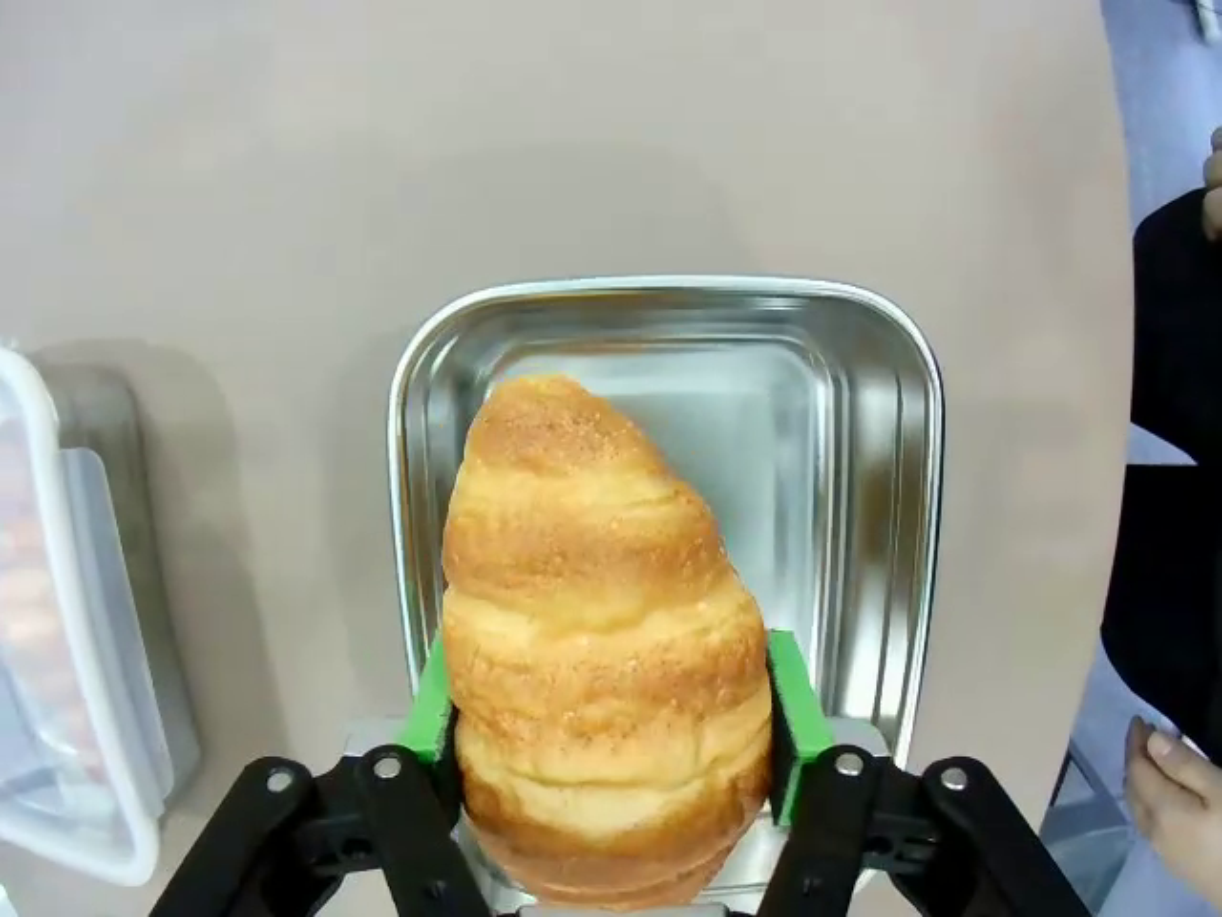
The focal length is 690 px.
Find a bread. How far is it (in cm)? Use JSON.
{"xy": [604, 635], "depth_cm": 10.0}
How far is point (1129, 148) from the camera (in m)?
0.991
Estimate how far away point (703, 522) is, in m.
0.111
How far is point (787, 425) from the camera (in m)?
0.201
